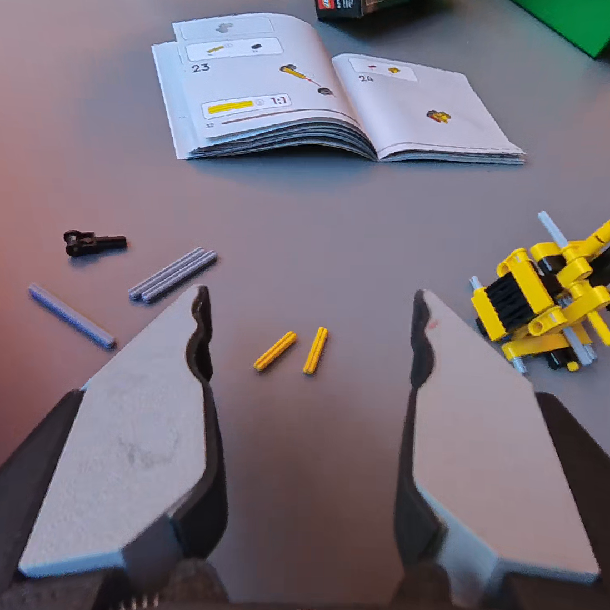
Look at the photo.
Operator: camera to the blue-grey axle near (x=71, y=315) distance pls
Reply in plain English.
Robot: The blue-grey axle near (x=71, y=315) appears at a camera distance of 17.1 cm.
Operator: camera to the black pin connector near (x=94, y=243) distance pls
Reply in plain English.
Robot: The black pin connector near (x=94, y=243) appears at a camera distance of 19.0 cm.
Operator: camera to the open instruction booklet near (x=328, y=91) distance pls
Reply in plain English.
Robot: The open instruction booklet near (x=328, y=91) appears at a camera distance of 26.0 cm.
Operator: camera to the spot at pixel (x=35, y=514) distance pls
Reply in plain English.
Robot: The spot at pixel (x=35, y=514) appears at a camera distance of 6.6 cm.
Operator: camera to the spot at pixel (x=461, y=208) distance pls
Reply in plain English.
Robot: The spot at pixel (x=461, y=208) appears at a camera distance of 27.7 cm.
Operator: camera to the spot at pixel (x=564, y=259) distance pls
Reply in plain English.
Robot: The spot at pixel (x=564, y=259) appears at a camera distance of 22.3 cm.
